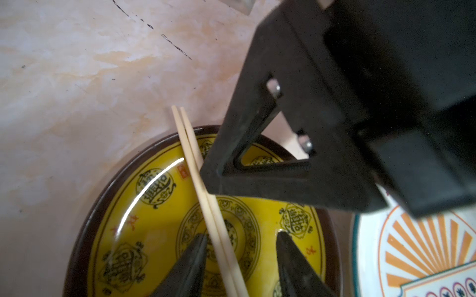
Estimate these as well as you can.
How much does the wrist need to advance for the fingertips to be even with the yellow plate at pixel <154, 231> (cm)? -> 0.9
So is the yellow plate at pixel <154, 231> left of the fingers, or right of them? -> left
